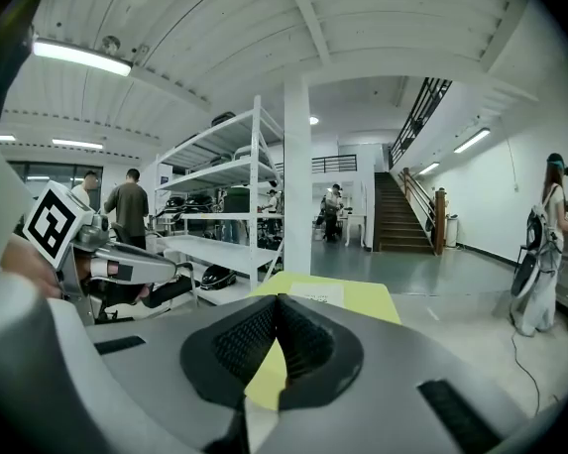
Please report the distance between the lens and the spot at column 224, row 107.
about 1.972 m
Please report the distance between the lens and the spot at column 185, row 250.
about 1.512 m
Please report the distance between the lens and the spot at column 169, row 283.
about 1.026 m
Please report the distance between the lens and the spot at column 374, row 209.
about 2.729 m
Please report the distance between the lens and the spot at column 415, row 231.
about 2.898 m
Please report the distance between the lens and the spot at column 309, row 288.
about 0.681 m
